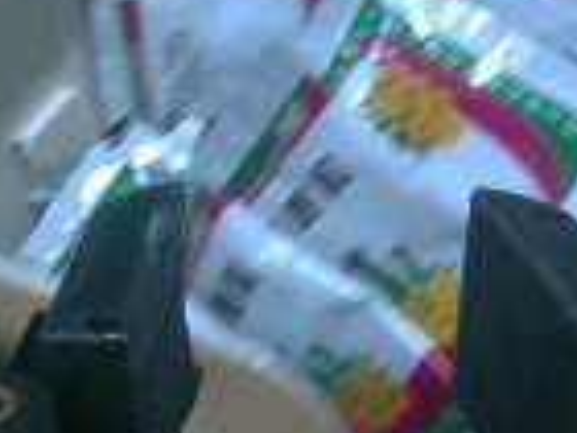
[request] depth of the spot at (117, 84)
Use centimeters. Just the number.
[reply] 23.7
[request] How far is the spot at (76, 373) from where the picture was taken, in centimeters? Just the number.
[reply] 7.3
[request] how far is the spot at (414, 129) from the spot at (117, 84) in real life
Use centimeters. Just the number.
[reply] 8.4
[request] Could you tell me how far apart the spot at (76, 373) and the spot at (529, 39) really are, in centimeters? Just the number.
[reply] 15.5
